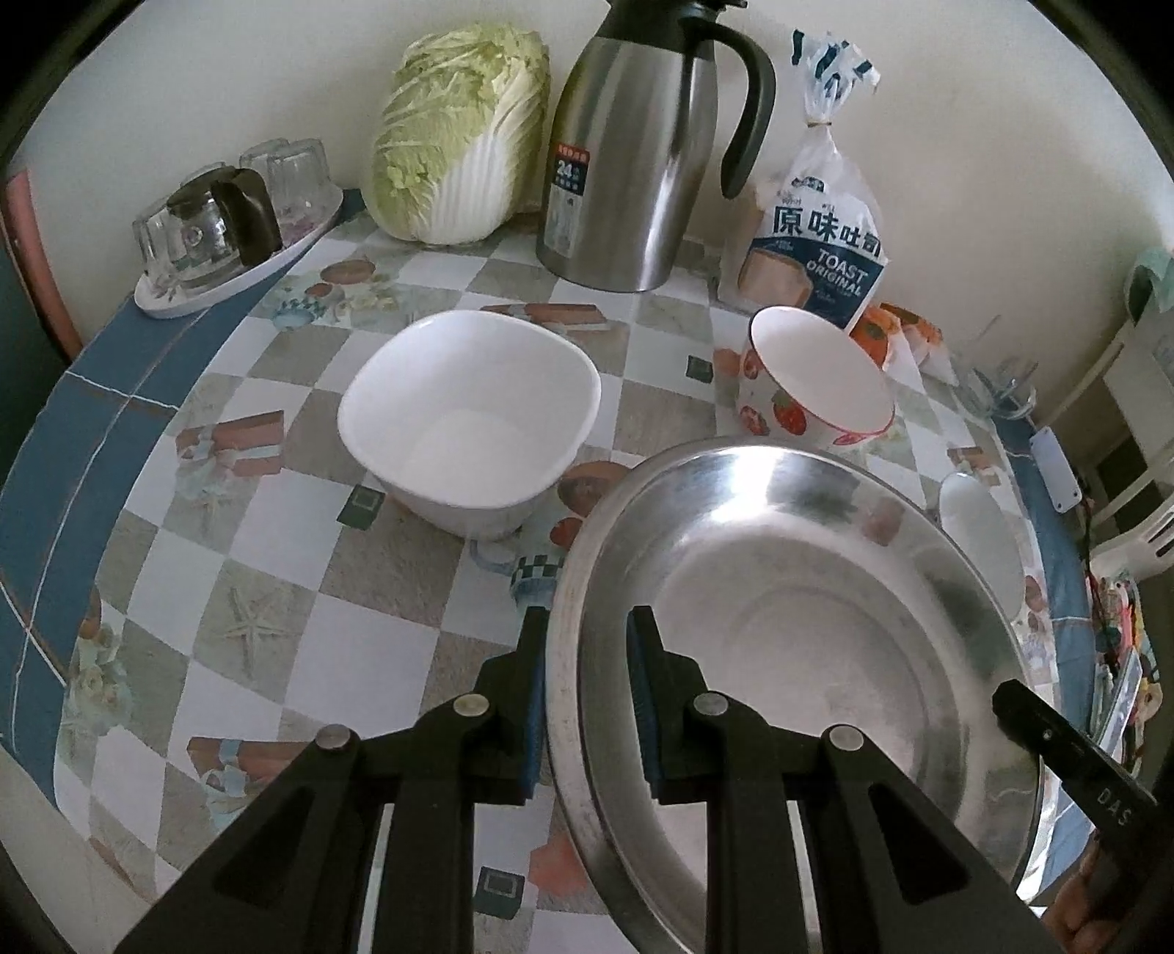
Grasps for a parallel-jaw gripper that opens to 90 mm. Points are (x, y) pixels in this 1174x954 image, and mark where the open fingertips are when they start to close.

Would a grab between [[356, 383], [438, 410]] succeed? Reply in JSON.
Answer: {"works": true}

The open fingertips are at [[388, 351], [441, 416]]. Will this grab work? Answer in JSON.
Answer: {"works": true}

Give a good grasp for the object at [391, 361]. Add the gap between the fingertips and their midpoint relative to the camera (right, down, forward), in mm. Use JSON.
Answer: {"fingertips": [[521, 438], [616, 474]], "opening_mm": 49, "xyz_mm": [-8, -23, 217]}

